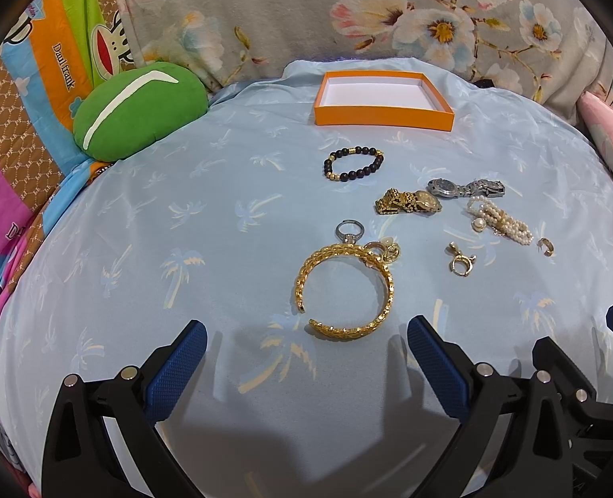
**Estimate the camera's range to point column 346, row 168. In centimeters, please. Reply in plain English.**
Looking through the camera, point column 346, row 168 is about 23.6 centimeters away.

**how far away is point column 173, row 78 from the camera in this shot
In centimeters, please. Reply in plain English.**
In camera coordinates, point column 173, row 78 has a depth of 42.9 centimeters.

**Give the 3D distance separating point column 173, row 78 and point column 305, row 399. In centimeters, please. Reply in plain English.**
The distance of point column 173, row 78 from point column 305, row 399 is about 67.3 centimeters.

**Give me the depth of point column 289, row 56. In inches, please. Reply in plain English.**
Point column 289, row 56 appears at a camera distance of 18.1 inches.

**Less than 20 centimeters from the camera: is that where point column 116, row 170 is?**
no

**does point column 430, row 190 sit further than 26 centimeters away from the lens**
no

